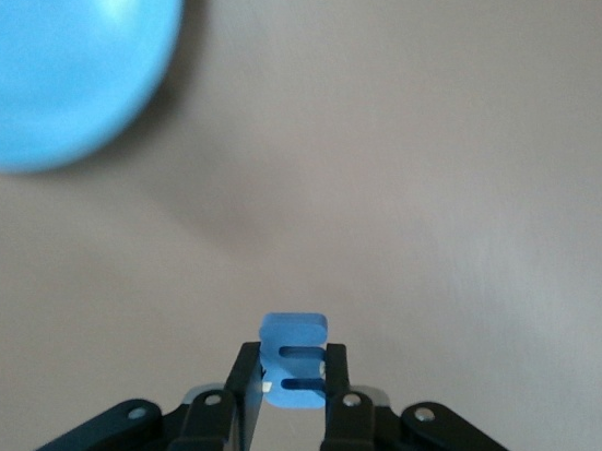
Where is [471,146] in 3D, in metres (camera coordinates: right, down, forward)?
(0.099, -0.045, 0.240)

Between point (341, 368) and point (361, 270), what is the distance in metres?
0.123

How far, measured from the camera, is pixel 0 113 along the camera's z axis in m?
0.239

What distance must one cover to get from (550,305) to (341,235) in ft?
0.459

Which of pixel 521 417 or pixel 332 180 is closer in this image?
pixel 332 180

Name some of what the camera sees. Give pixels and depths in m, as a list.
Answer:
- small blue letter (294, 352): 0.151 m
- blue plate (54, 57): 0.233 m

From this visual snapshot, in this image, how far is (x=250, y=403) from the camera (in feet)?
0.441

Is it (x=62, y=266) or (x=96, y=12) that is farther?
(x=62, y=266)

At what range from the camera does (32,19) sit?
0.230 m

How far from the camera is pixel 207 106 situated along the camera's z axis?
0.242 meters

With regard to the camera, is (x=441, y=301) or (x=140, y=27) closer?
(x=140, y=27)

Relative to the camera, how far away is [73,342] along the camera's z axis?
0.278 m

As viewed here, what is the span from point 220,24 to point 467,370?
258mm

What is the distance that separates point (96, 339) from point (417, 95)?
0.818 feet

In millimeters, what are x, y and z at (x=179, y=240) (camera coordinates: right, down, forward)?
(-73, 9, 260)

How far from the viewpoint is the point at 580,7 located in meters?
0.221

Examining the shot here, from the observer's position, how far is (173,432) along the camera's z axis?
0.112 m

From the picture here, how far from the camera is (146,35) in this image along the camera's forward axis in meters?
0.221
